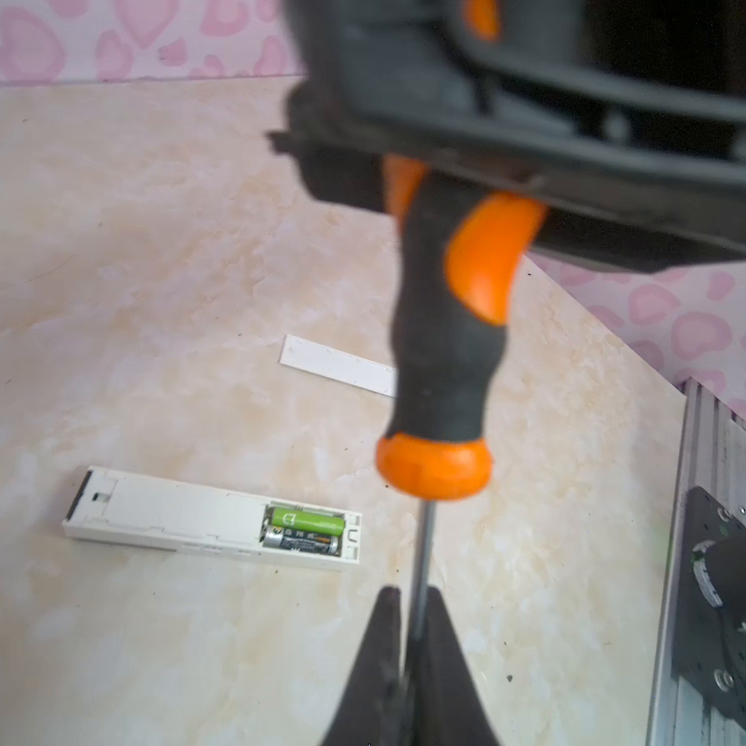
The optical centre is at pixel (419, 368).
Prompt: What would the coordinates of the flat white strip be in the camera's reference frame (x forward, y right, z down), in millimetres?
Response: (346, -58, -6)

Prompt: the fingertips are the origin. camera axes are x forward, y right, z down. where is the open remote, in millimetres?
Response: (127, -115, 21)

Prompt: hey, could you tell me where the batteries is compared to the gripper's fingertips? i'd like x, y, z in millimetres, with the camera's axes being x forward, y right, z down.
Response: (152, -58, 33)

